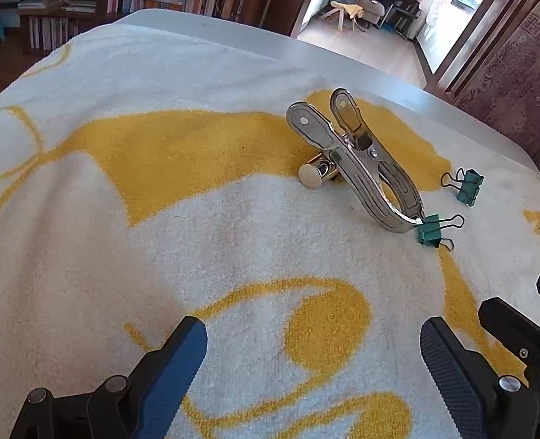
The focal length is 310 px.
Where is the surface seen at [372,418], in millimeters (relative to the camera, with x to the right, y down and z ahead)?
(45, 94, 117)

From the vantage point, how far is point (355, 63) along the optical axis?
425 millimetres

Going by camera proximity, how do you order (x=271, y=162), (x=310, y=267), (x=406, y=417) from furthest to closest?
1. (x=271, y=162)
2. (x=310, y=267)
3. (x=406, y=417)

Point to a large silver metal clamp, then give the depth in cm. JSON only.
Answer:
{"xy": [361, 162], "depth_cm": 19.1}

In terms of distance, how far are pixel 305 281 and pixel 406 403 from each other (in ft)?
0.278

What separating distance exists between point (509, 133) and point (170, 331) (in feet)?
2.174

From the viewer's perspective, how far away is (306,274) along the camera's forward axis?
0.530 ft

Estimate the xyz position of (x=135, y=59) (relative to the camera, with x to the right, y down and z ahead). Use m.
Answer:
(-0.140, -0.160, 0.261)

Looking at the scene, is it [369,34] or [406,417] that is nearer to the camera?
[406,417]

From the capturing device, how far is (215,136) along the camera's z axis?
214 millimetres

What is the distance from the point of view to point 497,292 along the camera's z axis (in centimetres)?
19.0

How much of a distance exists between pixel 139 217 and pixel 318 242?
0.335 feet

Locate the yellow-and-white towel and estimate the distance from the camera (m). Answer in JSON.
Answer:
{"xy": [218, 233], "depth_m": 0.164}

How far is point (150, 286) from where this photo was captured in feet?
0.446

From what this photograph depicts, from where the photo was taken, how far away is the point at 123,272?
0.447 ft

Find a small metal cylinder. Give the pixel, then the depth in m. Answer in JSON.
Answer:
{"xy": [316, 173], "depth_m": 0.195}

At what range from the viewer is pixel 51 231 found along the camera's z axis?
13.6 cm

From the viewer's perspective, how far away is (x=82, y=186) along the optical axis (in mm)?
158

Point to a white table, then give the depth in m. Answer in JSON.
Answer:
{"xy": [358, 67], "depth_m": 0.415}

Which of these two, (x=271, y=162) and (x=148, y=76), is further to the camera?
(x=148, y=76)

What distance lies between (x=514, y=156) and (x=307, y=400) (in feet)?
1.788
